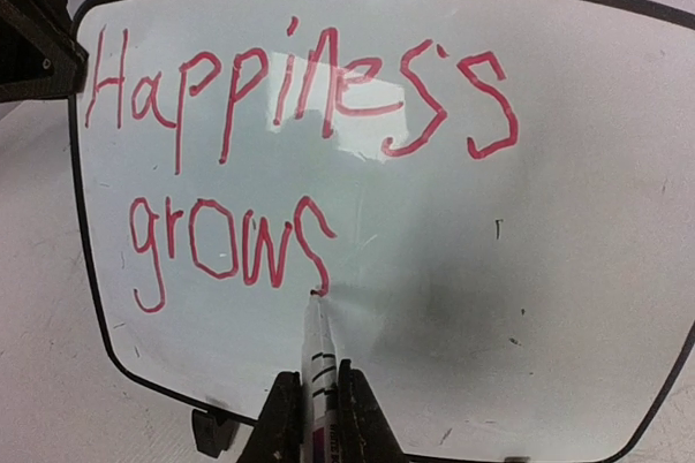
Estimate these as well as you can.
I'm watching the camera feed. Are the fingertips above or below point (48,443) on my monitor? In the photo, the fingertips are above point (48,443).
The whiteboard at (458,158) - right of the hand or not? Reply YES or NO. YES
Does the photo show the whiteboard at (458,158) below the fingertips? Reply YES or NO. NO.
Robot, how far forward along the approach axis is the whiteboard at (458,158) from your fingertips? 2.1 in ahead.
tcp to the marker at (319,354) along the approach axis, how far Around 0.3 in to go.
